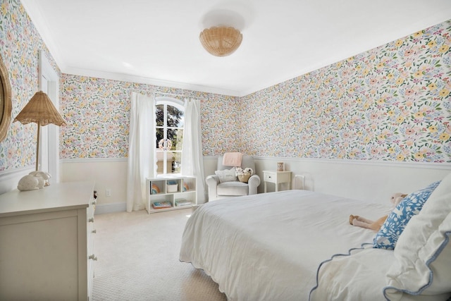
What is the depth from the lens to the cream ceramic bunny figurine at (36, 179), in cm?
153.3
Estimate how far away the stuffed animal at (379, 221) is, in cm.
145.1
